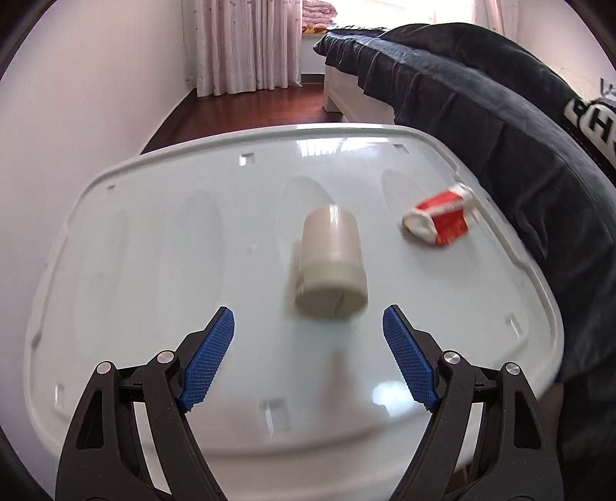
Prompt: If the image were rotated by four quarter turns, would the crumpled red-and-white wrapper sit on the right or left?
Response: right

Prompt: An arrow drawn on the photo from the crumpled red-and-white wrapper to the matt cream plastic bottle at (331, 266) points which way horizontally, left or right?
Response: left

